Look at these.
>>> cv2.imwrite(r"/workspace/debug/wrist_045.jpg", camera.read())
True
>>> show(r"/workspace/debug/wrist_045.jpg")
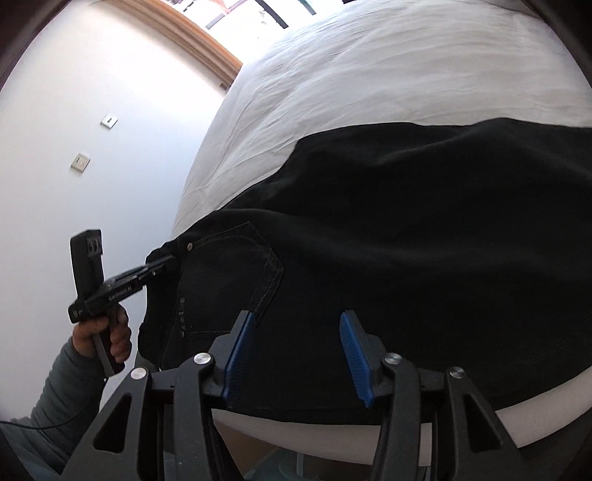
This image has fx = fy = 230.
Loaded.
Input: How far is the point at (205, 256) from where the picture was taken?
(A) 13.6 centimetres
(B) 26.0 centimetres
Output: B
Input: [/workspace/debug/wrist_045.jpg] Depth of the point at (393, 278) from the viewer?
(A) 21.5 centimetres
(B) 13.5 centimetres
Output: B
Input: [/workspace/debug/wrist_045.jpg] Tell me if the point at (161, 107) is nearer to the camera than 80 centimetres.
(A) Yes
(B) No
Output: B
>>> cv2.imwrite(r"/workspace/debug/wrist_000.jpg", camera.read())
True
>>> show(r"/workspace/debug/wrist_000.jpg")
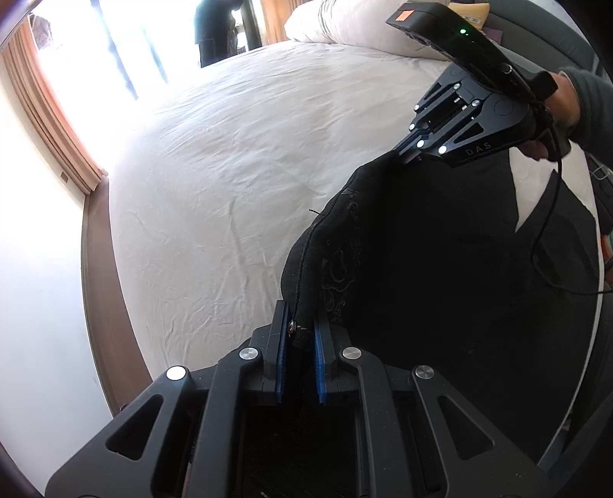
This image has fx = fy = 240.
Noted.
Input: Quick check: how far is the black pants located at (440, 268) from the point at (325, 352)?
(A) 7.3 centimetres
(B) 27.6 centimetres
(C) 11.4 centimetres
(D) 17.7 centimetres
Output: D
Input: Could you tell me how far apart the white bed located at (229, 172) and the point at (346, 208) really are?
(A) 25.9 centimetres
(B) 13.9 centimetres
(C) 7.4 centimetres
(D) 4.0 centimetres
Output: A
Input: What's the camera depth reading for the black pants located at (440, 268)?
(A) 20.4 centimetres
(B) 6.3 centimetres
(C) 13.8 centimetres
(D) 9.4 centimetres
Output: A
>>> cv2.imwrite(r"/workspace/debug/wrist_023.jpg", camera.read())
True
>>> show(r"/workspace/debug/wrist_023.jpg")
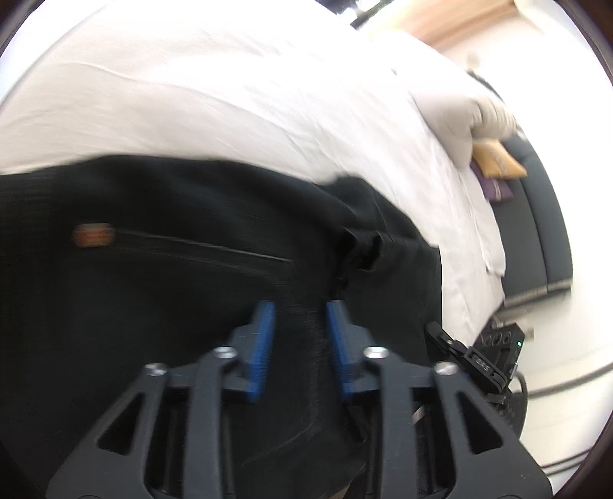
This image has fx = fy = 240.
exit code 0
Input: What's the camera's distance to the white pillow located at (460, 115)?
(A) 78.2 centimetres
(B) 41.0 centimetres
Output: A
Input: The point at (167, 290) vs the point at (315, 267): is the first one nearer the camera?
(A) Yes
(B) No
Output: A
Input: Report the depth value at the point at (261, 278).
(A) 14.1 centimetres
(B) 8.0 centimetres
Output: A
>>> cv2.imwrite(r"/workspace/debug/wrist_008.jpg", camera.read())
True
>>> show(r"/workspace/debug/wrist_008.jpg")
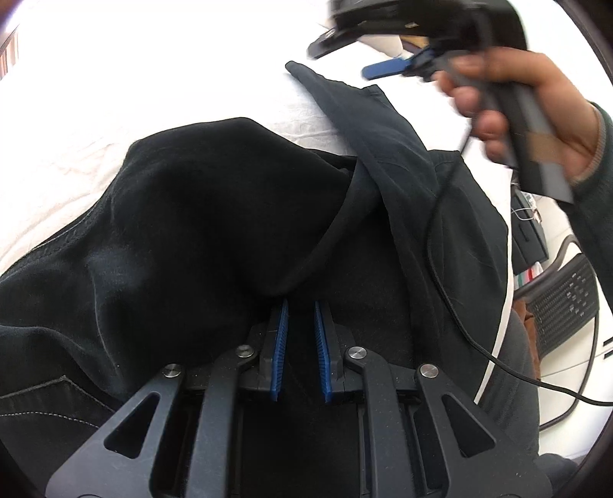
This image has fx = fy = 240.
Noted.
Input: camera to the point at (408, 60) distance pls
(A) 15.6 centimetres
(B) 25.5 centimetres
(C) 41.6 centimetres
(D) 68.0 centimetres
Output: A
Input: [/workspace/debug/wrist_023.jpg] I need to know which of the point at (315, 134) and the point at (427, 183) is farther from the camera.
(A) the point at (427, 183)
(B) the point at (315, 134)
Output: A
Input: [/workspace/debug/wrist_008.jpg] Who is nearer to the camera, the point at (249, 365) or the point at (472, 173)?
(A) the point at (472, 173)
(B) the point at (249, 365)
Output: B
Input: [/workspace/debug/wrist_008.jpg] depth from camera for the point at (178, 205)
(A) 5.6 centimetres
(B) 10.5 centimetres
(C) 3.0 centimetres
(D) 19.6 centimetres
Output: B
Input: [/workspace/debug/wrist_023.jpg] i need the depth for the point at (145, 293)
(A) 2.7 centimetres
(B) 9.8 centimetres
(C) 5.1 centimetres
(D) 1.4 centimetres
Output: B
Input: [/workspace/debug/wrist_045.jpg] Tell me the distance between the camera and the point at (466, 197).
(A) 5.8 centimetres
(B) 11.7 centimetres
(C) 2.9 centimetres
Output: B
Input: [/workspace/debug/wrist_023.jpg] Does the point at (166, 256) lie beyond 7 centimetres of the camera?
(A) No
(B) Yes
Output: B
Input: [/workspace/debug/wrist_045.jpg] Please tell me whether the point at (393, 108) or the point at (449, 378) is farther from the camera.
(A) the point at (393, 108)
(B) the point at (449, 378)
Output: A
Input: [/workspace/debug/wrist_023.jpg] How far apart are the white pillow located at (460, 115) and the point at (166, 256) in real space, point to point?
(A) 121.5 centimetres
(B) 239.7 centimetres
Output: A
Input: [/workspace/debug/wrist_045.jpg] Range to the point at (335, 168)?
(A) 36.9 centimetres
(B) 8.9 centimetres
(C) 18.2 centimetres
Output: C
